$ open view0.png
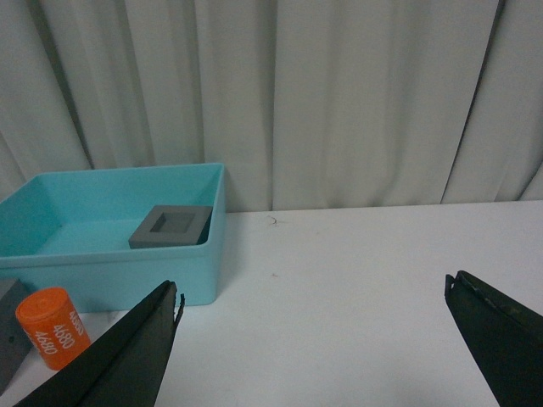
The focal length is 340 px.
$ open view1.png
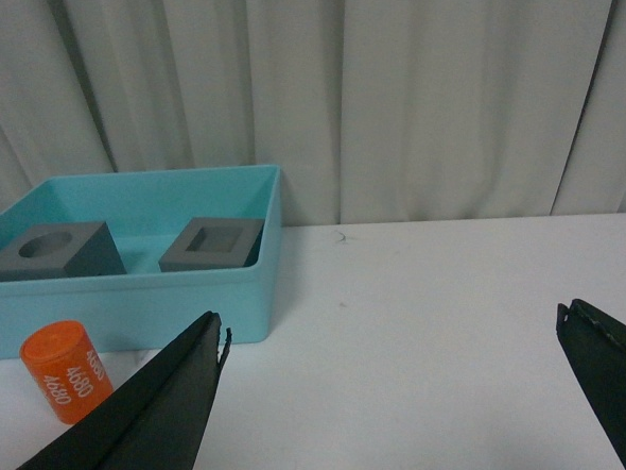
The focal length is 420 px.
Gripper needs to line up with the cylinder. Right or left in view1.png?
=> Left.
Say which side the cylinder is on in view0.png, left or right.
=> Left.
